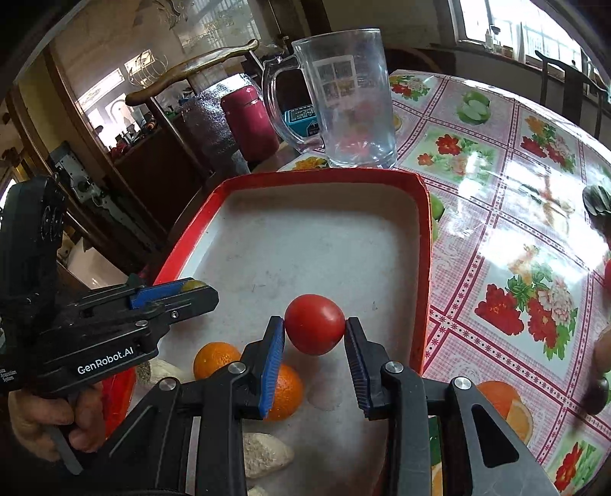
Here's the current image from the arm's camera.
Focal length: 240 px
- Would an on-camera flash light the red tomato located at (315, 322) less strongly than the green fruit located at (438, 209)?
= no
- Does nudging the green fruit located at (438, 209) toward the right edge of the picture mean closing in on the red tomato located at (315, 322) sideways?
= no
- Which way would a fan aimed from the red tomato located at (315, 322) at the green fruit located at (438, 209) push the air, right or left as seen by the camera?
= right
